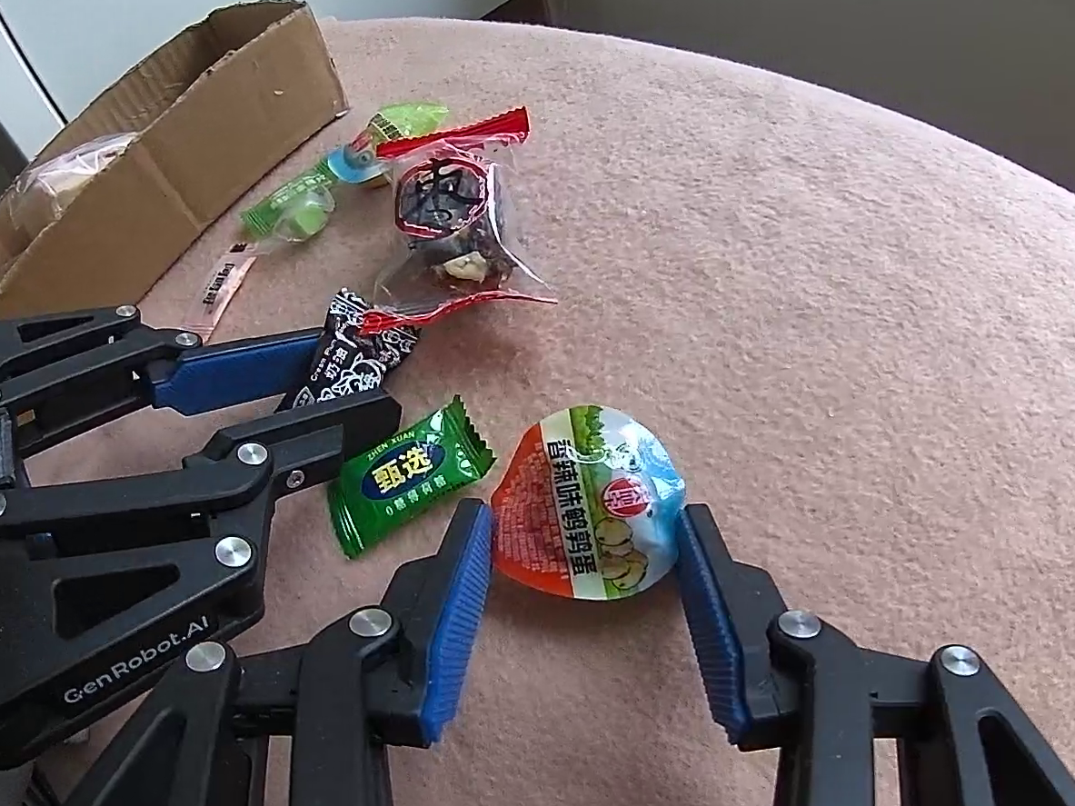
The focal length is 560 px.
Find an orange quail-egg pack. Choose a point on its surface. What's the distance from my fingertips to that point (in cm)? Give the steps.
Where the fingertips would meet: at (582, 529), depth ~ 12.9 cm
Orange quail-egg pack: at (588, 518), depth ~ 11.2 cm
Forward = object depth - fingertip depth = 11.2 - 12.9 = -1.7 cm
Right of the fingertips ~ 0.1 cm
Down from the fingertips ~ -0.7 cm
Total distance = sqrt(forward**2 + right**2 + down**2) = sqrt((-1.7)**2 + 0.1**2 + (-0.7)**2) = 1.8 cm
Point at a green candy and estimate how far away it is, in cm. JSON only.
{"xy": [411, 486], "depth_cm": 13.2}
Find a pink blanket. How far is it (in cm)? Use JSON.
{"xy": [890, 365], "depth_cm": 13.8}
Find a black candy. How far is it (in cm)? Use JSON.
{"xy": [356, 365], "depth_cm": 14.8}
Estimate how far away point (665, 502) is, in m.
0.114
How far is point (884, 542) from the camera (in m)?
0.115
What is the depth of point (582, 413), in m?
0.120
